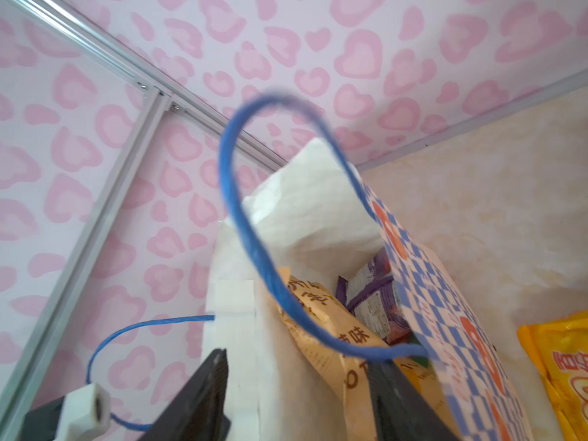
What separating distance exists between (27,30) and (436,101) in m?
0.64

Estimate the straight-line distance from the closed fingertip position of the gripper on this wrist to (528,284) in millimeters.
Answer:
329

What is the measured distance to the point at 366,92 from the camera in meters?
0.42

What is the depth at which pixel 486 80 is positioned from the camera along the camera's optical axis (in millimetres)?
362

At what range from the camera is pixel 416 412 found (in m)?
0.06

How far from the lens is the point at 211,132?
0.53 metres

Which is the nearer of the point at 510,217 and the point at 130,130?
the point at 510,217

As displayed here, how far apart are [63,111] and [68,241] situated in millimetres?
189

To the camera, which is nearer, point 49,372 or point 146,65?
point 49,372

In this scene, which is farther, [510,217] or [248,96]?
[248,96]

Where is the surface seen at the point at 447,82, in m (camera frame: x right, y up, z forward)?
(0.235, 0.197, 0.377)

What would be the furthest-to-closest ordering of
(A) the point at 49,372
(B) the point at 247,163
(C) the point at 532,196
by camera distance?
(B) the point at 247,163 → (A) the point at 49,372 → (C) the point at 532,196

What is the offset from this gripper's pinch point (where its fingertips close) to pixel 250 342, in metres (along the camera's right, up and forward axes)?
(-0.040, -0.057, 0.139)

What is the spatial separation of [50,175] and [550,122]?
27.34 inches

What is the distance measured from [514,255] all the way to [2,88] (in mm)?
708

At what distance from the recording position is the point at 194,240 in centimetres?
48.4

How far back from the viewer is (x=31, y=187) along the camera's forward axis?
34.7 centimetres

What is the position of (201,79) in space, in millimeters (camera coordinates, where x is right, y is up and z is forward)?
(-171, 244, 457)

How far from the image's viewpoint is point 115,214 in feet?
1.22

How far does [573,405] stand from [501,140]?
0.30m

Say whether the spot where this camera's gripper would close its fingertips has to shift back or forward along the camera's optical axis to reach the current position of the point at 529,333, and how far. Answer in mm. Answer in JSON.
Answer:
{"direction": "forward", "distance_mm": 149}

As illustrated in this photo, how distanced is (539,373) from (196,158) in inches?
22.70

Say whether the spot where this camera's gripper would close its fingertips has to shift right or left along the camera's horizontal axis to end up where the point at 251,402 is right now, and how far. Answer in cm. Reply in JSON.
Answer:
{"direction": "left", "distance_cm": 3.5}

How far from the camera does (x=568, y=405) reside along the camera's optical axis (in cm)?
20.8

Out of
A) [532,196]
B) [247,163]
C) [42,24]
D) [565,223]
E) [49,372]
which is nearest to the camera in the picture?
[565,223]

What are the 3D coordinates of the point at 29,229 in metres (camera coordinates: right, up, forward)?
(-0.364, -0.012, 0.339)

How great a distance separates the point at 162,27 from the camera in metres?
0.39
